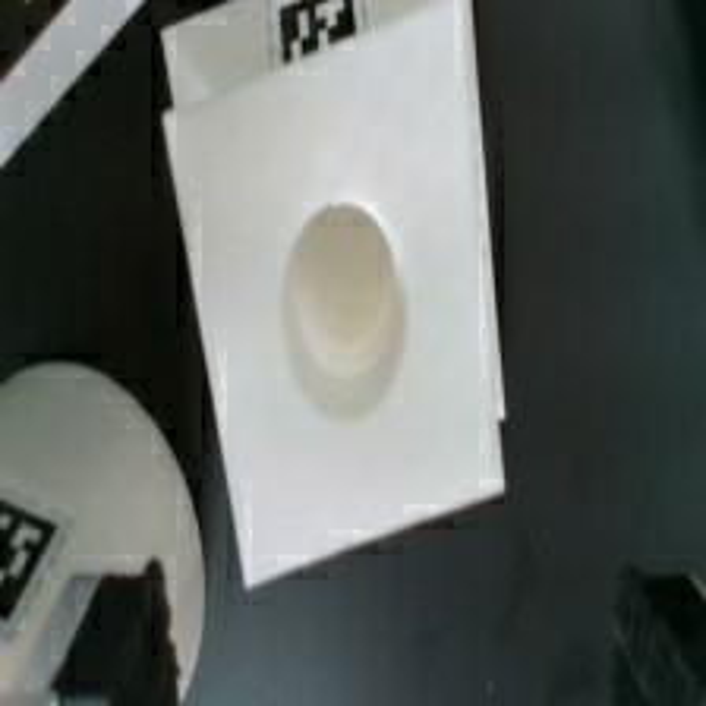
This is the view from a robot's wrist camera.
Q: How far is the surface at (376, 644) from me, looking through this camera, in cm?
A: I'd say 18.3 centimeters.
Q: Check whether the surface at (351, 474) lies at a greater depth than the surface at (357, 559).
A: no
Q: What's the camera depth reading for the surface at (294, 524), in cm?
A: Close to 10.4 centimeters.
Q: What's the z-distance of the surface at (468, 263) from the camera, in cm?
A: About 9.7 centimeters from the camera.
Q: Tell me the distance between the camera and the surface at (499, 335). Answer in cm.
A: The depth is 16.7 centimeters.
